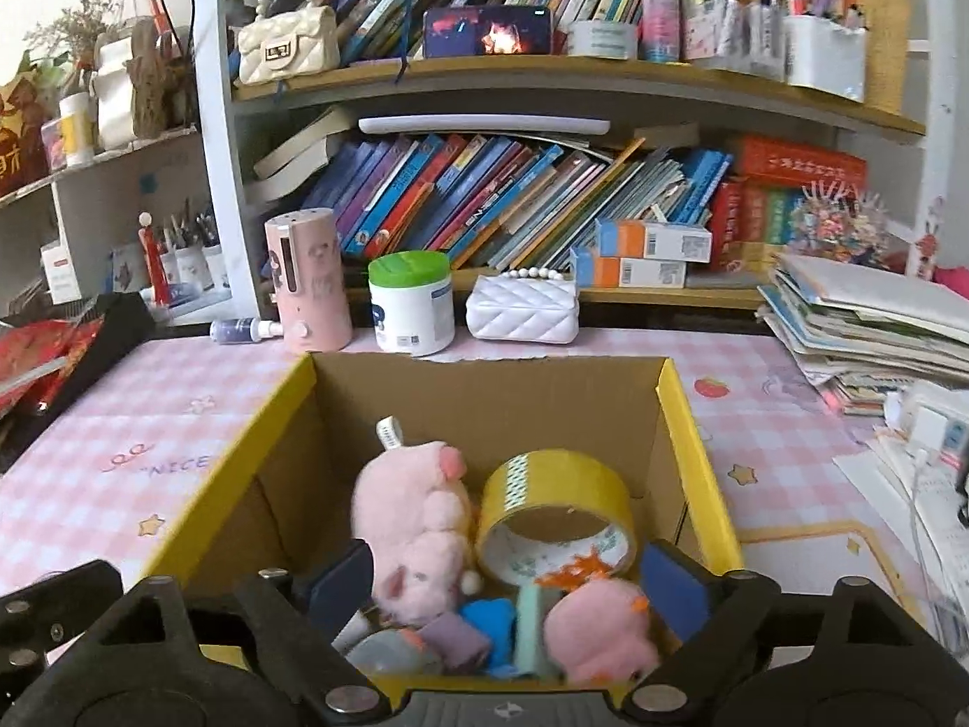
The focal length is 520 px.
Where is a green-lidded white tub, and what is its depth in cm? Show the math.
Location: (412, 302)
Opposite edges: (372, 307), (452, 301)
Span in the image = √((452 - 372)² + (307 - 301)²) = 80 px
Physical span ≈ 9.0 cm
Distance = focal length × physical span / span in the image = 520 × 9.0 / 80 = 58.5 cm
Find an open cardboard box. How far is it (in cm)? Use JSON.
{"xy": [691, 441], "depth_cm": 25.5}
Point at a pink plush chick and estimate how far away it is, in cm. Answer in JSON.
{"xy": [604, 634], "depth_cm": 24.1}
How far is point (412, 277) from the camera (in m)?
0.537
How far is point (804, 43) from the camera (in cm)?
42.1
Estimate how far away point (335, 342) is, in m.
0.607
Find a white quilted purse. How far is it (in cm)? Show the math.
Location: (524, 307)
Opposite edges: (466, 301), (579, 308)
Span in the image = √((579 - 466)² + (308 - 301)²) = 113 px
Physical span ≈ 12.7 cm
Distance = focal length × physical span / span in the image = 520 × 12.7 / 113 = 58.4 cm
